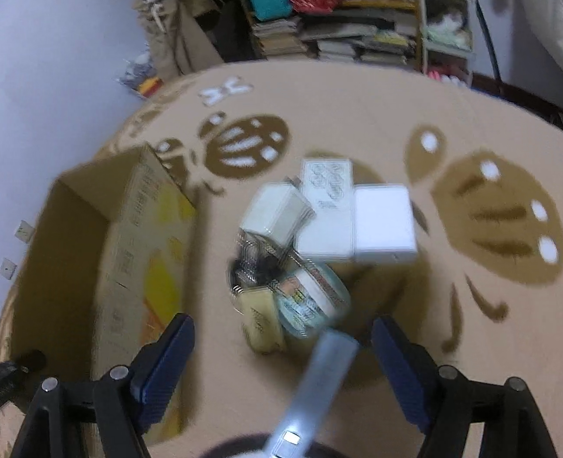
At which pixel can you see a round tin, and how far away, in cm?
[310,300], 19.2 cm

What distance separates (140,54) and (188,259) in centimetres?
130.2

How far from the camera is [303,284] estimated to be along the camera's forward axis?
200mm

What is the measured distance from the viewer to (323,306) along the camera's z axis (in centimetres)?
18.7

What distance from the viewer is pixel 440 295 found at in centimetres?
18.5

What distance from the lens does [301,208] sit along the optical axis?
23.1 cm

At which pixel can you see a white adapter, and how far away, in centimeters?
(276, 215), 21.9 centimeters

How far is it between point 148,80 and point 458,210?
4.370 ft

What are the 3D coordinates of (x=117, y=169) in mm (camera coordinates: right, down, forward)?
(-160, -60, 224)

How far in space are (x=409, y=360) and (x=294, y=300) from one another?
0.417 feet

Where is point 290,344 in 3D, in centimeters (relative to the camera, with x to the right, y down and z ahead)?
(0.7, 9.2, 20.1)

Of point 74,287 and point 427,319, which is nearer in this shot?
point 427,319

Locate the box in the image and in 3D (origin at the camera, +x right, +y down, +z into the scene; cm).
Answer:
(127,240), at (-11.1, 0.7, 17.0)

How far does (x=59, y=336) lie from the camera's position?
0.19m

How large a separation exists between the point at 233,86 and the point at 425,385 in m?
0.49

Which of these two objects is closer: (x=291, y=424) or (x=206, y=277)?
(x=291, y=424)

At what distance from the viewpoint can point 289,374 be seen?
18.9 cm

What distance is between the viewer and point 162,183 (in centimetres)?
22.7

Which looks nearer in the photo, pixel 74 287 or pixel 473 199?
pixel 473 199

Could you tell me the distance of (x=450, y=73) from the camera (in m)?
0.80

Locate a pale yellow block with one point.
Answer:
(260, 322)
